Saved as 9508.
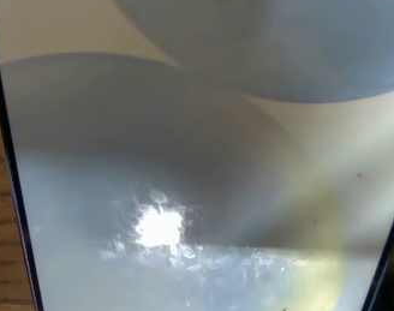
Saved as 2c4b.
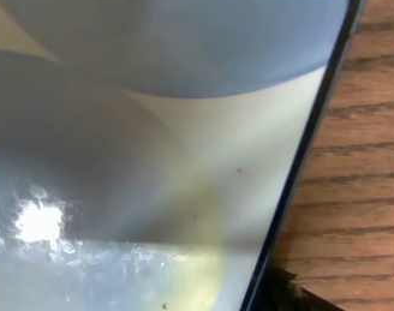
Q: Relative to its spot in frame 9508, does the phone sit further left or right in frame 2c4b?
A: left
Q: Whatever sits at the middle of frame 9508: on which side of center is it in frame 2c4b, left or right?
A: left
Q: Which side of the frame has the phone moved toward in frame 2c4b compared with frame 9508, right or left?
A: left
